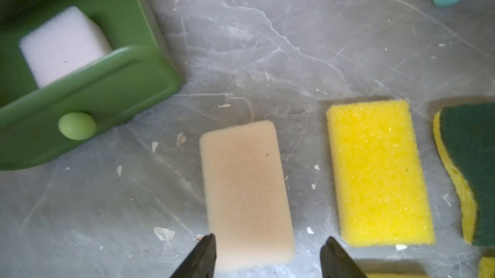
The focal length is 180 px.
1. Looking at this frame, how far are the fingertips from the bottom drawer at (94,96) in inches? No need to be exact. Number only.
7
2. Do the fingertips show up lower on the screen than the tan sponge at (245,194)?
yes
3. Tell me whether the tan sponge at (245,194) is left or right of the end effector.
left
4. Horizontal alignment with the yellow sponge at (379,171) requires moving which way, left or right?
right
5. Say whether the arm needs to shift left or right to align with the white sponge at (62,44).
left
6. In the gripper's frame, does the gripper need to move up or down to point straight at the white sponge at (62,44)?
up
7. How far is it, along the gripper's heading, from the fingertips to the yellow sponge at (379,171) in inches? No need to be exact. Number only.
3
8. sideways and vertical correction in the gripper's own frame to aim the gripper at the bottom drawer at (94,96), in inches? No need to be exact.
left: 6, then up: 2
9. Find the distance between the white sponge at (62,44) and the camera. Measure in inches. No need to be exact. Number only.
7
